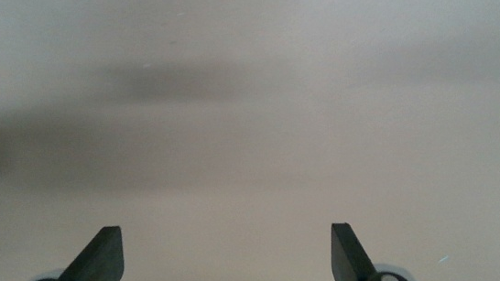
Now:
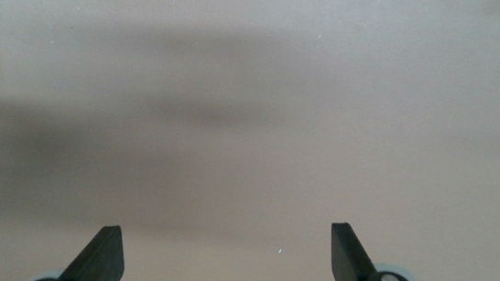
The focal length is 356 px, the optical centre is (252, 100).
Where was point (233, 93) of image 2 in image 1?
[398, 100]
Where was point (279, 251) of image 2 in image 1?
[440, 260]
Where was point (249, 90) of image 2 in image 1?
[420, 93]
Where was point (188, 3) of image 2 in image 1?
out of view
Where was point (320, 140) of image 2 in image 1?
out of view
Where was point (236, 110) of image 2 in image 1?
[401, 119]
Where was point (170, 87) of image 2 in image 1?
[315, 104]
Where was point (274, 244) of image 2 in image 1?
[435, 255]
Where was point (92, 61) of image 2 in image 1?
[204, 86]
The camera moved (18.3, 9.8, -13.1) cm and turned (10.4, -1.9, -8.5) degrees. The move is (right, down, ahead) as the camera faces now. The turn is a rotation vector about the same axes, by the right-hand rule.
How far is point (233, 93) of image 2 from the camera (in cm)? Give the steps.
Same point in image 1: (398, 100)
Lens distortion: small
Corrected for the turn = (398, 100) rotated by (-10.4, 1.9, 8.5) degrees = (409, 189)
Shift in x = 409 − 233 = 176 px
Pixels from centre = 409 − 252 = 157 px
Depth = (focal length × move right − pixels from centre × move ahead) / shift = (356 × 18.3 − 157 × (-13.1)) / 176 = (6514.8 − (-2056.7)) / 176 = 8571.5 / 176 = 48.7 cm
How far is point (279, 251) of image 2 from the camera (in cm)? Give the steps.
Same point in image 1: (440, 260)
Lens distortion: small
Corrected for the turn = (440, 260) rotated by (-10.4, 1.9, 8.5) degrees = (444, 382)
Shift in x = 444 − 279 = 165 px
Pixels from centre = 444 − 252 = 192 px
Depth = (focal length × move right − pixels from centre × move ahead) / shift = (356 × 18.3 − 192 × (-13.1)) / 165 = (6514.8 − (-2515.2)) / 165 = 9030 / 165 = 54.7 cm
